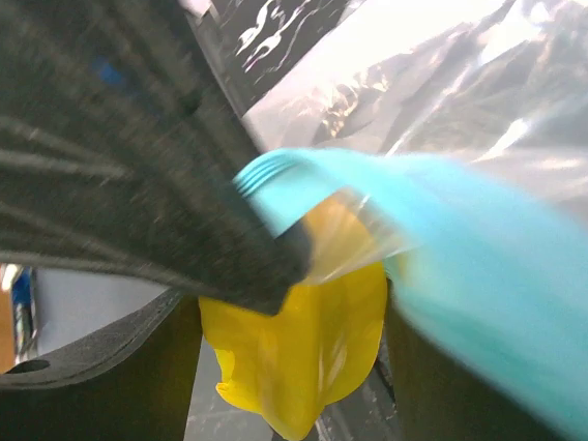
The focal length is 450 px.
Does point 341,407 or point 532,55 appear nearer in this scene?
point 532,55

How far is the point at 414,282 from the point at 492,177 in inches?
8.76

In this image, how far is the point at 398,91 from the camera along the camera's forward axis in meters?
0.378

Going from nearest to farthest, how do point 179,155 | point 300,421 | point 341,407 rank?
point 179,155
point 300,421
point 341,407

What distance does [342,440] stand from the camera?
13.42 inches

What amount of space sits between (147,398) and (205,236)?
0.135ft

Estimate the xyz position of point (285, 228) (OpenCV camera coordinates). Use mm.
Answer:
(-1, 1, 76)

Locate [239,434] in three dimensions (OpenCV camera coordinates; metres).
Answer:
(-0.050, 0.195, 0.406)

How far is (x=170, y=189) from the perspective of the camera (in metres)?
0.068

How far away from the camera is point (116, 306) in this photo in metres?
0.582

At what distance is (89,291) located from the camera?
2.081 feet

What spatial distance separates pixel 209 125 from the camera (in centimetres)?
6.9

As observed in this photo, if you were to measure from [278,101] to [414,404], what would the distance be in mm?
398

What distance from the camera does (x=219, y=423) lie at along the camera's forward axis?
1.389 ft

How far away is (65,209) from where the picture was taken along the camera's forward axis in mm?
76

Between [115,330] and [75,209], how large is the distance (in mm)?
32

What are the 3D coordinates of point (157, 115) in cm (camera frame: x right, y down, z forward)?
(-1.9, -1.4, 6.1)

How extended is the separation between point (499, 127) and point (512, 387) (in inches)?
11.56

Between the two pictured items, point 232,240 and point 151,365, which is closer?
point 232,240

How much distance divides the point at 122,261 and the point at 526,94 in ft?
1.022

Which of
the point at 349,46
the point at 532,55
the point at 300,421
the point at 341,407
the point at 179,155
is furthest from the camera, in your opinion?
the point at 349,46

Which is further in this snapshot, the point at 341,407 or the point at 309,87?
the point at 309,87

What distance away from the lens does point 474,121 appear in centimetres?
32.9
